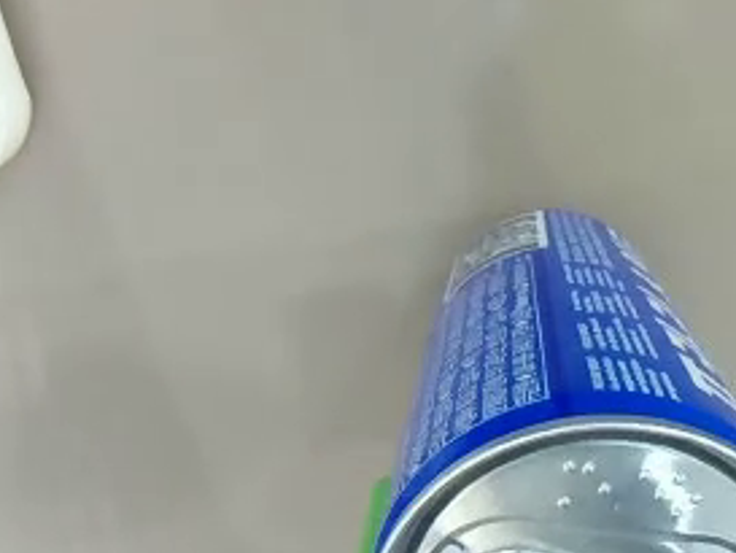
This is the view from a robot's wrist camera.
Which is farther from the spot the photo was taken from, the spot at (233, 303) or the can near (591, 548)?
The spot at (233, 303).

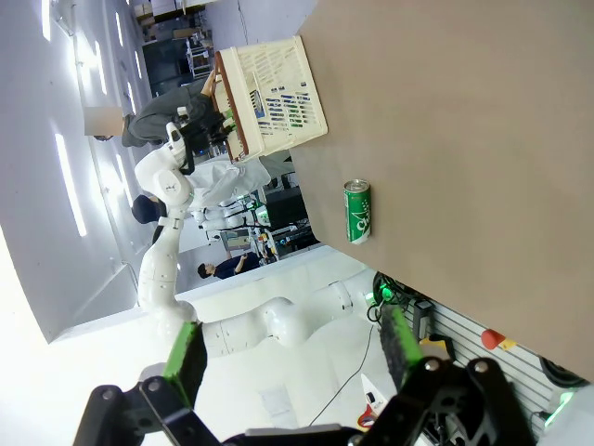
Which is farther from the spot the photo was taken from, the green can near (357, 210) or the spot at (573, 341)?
The green can near (357, 210).

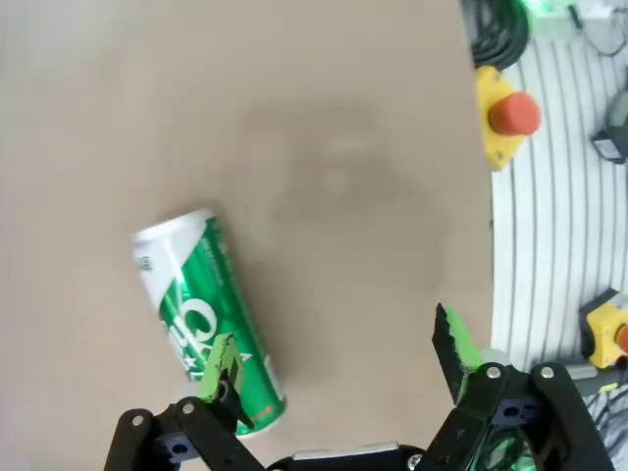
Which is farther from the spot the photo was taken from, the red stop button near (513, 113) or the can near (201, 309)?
The red stop button.

